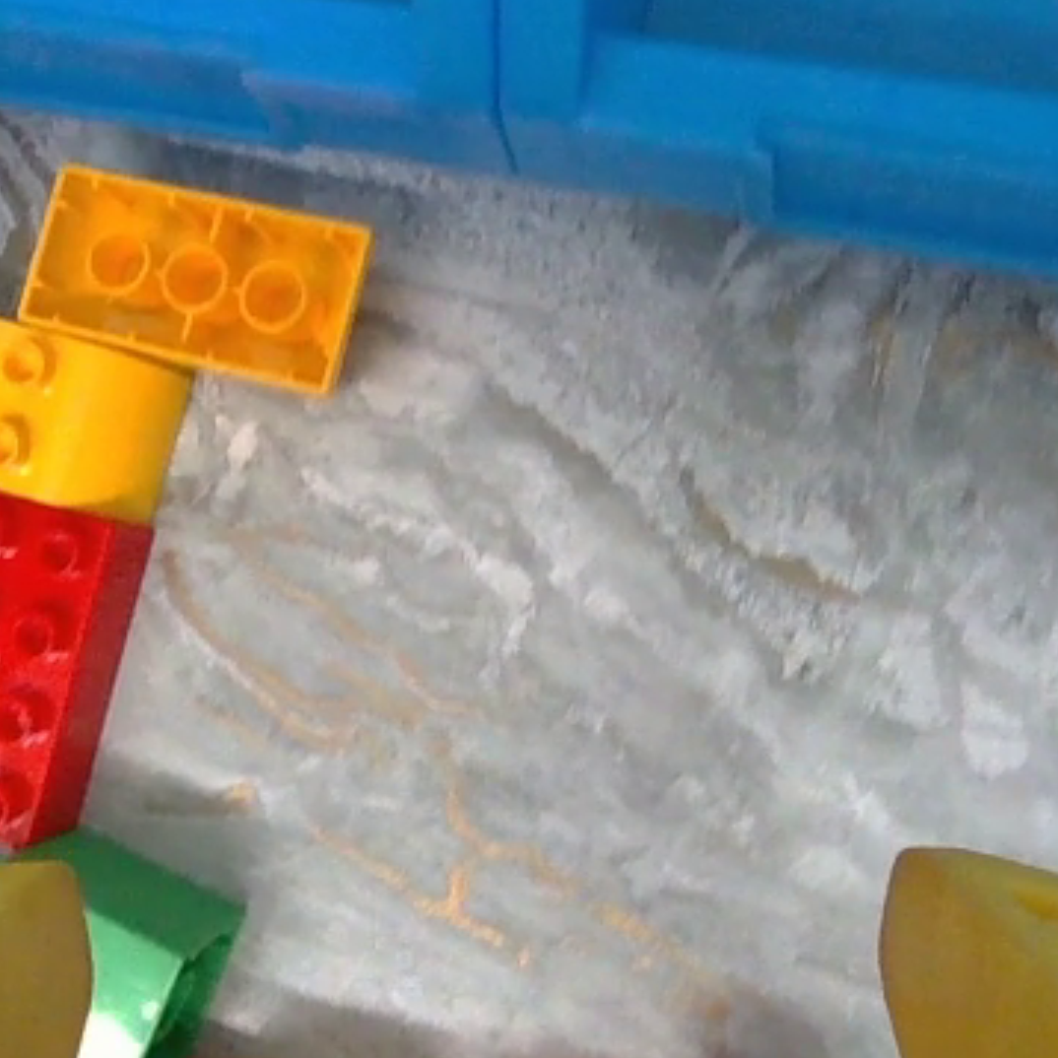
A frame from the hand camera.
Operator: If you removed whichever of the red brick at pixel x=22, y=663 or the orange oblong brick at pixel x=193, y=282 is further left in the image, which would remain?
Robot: the orange oblong brick
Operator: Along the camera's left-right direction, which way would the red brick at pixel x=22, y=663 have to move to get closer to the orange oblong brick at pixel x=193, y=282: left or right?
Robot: right
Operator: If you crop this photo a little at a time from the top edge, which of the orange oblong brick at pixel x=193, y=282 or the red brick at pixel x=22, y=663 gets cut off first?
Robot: the orange oblong brick
